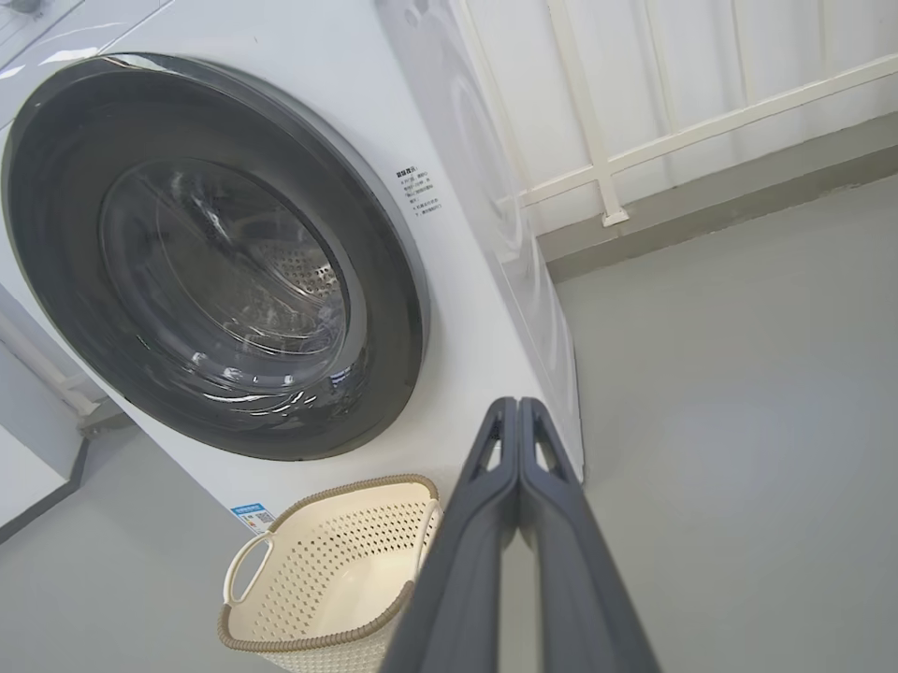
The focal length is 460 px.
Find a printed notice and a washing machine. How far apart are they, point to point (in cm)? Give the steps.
Printed notice: pixel (414, 178), depth ≈ 41.2 cm
Washing machine: pixel (210, 166), depth ≈ 42.9 cm
Gap in the image plane ≈ 19.9 cm
Depth gap = 42.9 - 41.2 = 1.7 cm
Total distance = √(gap in the image plane² + depth gap²) = √(19.9² + 1.7²) = 20.0 cm
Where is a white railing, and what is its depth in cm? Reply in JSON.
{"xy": [814, 90], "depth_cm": 98.2}
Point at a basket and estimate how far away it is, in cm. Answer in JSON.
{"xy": [311, 618], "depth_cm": 60.5}
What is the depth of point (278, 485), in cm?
65.3
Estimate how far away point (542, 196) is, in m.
1.08
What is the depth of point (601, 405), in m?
0.74
